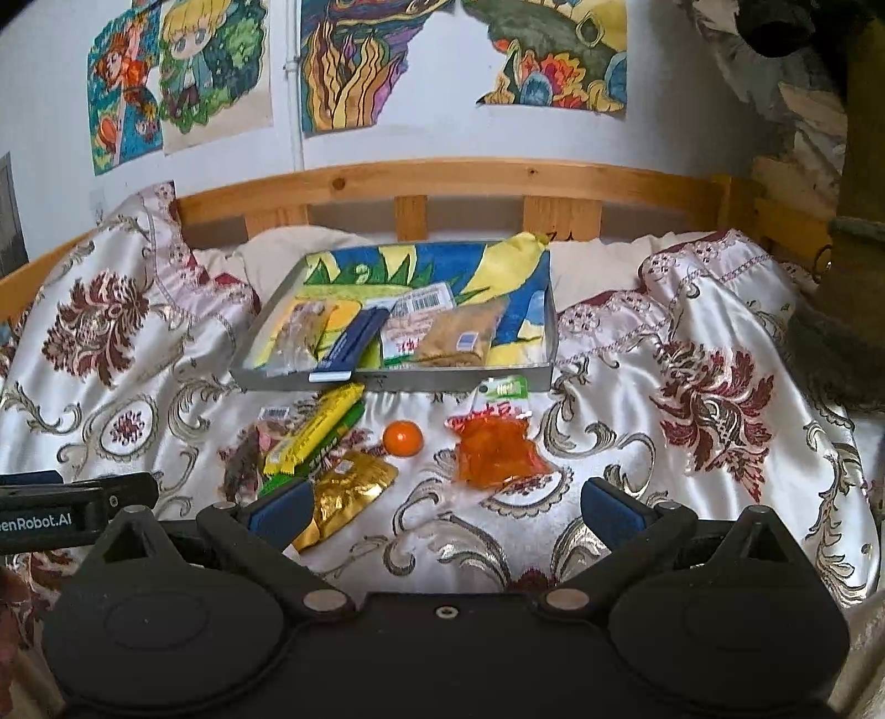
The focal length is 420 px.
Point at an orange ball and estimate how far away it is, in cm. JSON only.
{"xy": [402, 438], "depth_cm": 34.5}
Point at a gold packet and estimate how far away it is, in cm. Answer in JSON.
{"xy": [349, 490], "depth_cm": 30.9}
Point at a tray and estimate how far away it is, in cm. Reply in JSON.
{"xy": [388, 382], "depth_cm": 40.1}
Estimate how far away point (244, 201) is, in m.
0.584
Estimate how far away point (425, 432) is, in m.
0.366
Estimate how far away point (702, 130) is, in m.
0.499
